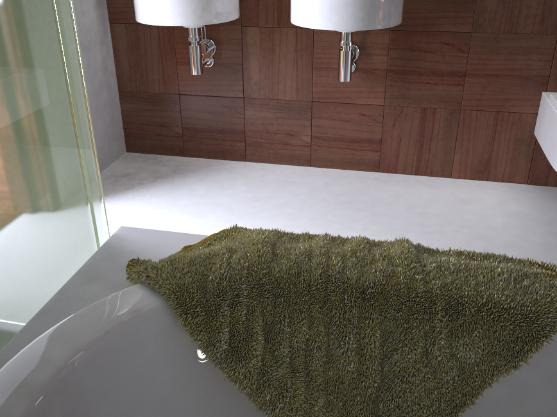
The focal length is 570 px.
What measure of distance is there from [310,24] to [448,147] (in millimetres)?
880

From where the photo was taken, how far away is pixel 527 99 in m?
2.33

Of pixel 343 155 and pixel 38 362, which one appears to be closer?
pixel 38 362

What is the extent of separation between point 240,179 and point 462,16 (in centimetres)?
113

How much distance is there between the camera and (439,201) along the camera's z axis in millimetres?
2352

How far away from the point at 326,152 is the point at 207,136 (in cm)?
58

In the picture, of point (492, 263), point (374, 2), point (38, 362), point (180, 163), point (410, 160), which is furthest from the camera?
point (180, 163)

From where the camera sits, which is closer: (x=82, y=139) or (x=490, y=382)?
(x=490, y=382)

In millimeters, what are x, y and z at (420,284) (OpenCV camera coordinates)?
(233, 125, 943)

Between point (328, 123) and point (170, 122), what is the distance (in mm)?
766

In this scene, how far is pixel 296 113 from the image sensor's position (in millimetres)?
2572

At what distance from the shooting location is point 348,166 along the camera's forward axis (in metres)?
2.64

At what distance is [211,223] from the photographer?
219 cm

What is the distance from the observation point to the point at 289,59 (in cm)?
247

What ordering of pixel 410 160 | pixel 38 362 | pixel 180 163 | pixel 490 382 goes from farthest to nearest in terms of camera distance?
pixel 180 163, pixel 410 160, pixel 490 382, pixel 38 362

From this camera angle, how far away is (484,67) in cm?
231

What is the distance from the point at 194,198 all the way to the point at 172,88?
0.61 m

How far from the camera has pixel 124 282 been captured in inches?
41.5

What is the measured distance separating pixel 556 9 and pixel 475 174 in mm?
724

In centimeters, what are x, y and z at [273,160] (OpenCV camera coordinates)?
(-2, -23, 270)

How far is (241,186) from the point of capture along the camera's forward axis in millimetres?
2497

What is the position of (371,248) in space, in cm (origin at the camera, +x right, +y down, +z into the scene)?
(18, 8, 109)

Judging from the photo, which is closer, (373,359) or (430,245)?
(373,359)
